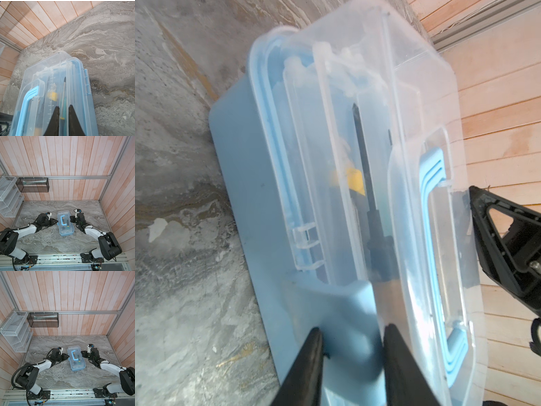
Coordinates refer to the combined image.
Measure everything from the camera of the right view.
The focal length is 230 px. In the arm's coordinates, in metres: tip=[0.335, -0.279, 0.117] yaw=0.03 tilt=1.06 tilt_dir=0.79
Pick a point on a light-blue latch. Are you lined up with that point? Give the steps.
Light-blue latch: at (343, 315)
Going straight down, the gripper lands at: (226, 306)
Offset right in the image ≈ -0.013 m, ignoring height (the point only appears right of the landing spot because of the viewpoint)
Offset up in the image ≈ 0.012 m, ignoring height (the point only appears below the landing spot because of the viewpoint)
Image right, in the arm's axes = (cos(yaw), sin(yaw)) = (cos(0.03), sin(0.03)) = (1.000, 0.030)
Image up, in the arm's axes = (-sin(yaw), cos(yaw)) = (-0.030, 1.000)
Move = offset right * image right + offset up * image up = -0.013 * (1.000, 0.030) + 0.012 * (-0.030, 1.000) = (-0.013, 0.012) m
New position = tip + move = (0.335, -0.279) + (-0.013, 0.012) = (0.322, -0.267) m
Distance to move = sqrt((-0.013)^2 + 0.012^2) = 0.018 m
Lined up (within 0.02 m)? 0.018 < 0.02, so yes
